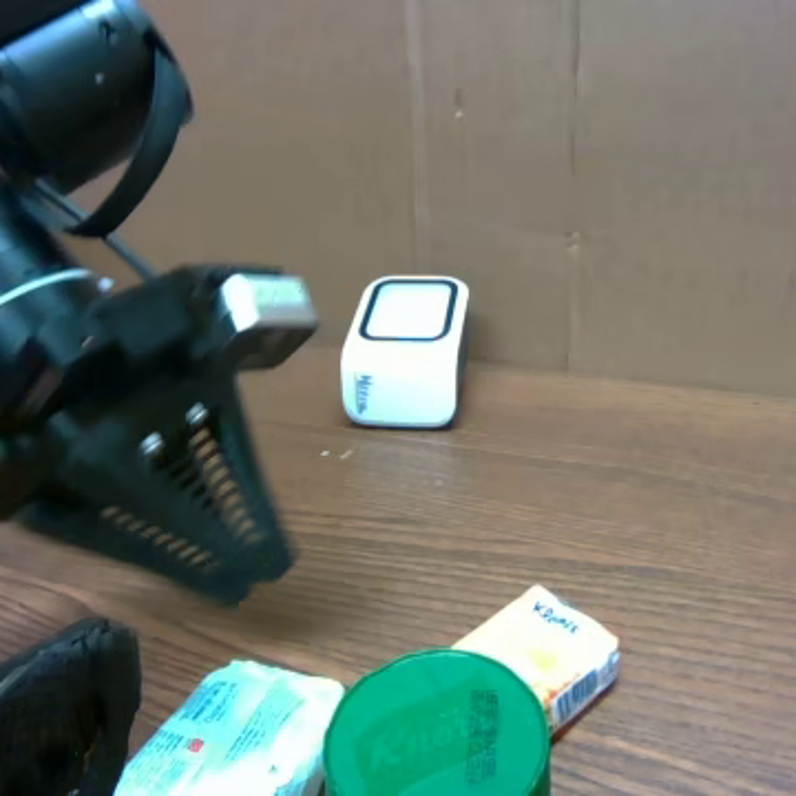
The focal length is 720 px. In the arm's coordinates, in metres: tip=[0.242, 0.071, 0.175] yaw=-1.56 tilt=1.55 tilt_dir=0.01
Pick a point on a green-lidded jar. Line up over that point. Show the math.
Green-lidded jar: pixel (438, 732)
Where the gripper would land: below the image
Error right in the image ≈ -0.014 m
Error up in the image ≈ 0.073 m
Image right, in the arm's axes = (cos(yaw), sin(yaw)) = (cos(-1.56), sin(-1.56)) = (0.011, -1.000)
Image up, in the arm's axes = (-sin(yaw), cos(yaw)) = (1.000, 0.011)
Move = error right * image right + error up * image up = -0.014 * (0.011, -1.000) + 0.073 * (1.000, 0.011) = (0.073, 0.015) m
New position = tip + move = (0.242, 0.071) + (0.073, 0.015) = (0.315, 0.086) m
Distance to move = sqrt(0.073^2 + 0.015^2) = 0.075 m
Lined up before the move (within 0.02 m)? 0.075 >= 0.02, so no
